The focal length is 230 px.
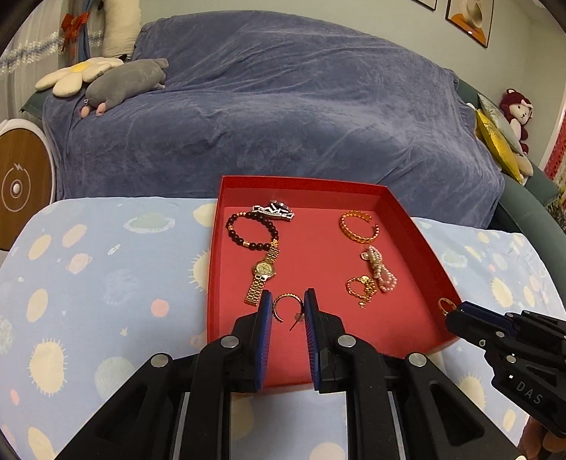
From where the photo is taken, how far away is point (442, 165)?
749mm

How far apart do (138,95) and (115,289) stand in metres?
0.981

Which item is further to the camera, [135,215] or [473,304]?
[135,215]

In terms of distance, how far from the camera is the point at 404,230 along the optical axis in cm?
27.9

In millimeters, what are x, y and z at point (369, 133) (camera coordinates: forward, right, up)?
(716, 297, 337)

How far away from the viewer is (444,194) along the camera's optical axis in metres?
0.790

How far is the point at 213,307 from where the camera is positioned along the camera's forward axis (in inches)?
6.66

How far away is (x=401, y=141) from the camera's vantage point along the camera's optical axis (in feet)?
2.434

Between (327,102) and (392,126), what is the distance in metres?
0.285

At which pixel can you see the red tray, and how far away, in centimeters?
(326, 257), 26.8 centimeters

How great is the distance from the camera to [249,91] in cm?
87.9

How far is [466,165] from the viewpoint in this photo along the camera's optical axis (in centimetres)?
76.9

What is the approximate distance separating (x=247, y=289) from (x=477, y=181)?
3.709ft

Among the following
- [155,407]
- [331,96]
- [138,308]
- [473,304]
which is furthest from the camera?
[331,96]

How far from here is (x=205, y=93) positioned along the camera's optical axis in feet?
2.620

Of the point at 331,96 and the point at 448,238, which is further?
the point at 331,96

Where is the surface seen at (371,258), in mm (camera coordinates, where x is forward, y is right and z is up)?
(261, 106, -33)

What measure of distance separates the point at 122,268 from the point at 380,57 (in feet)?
4.650

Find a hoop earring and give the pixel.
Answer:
[287, 307]
